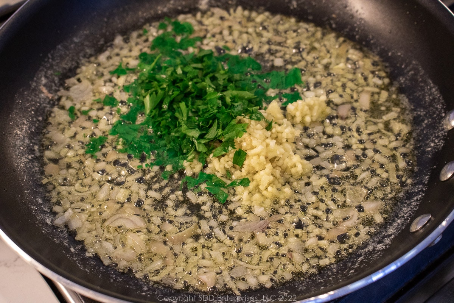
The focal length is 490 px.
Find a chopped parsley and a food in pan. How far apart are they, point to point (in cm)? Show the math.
Chopped parsley: at (191, 105), depth ≈ 29.7 cm
Food in pan: at (227, 149), depth ≈ 27.8 cm
Difference across the image ≈ 3.4 cm
Depth difference = 29.7 - 27.8 = 1.9 cm
Straight-line distance = sqrt(difference across the image^2 + depth difference^2) = sqrt(3.4^2 + 1.9^2) = 3.9 cm
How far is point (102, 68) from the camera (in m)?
0.337
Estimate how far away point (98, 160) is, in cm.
29.4
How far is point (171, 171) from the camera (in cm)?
28.9
